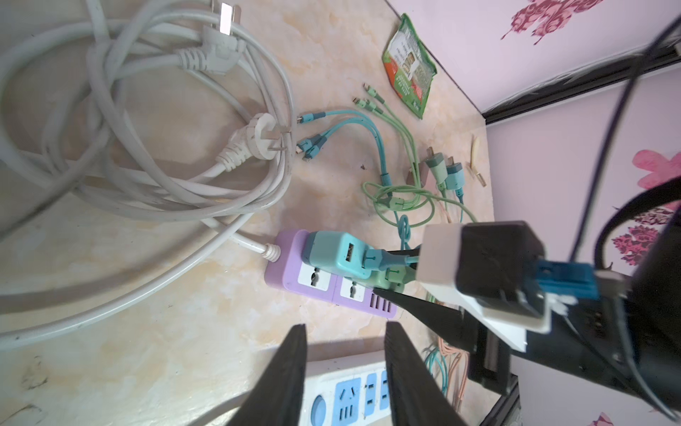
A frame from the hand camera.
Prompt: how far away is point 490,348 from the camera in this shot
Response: Close to 0.151 m.

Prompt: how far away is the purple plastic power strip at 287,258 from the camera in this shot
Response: Close to 0.192 m.

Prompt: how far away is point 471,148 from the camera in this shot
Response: Close to 0.628 m.

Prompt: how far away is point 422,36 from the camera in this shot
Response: Close to 0.523 m.

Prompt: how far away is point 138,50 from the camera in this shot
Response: Close to 0.152 m.

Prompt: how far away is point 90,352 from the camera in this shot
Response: Close to 0.134 m.

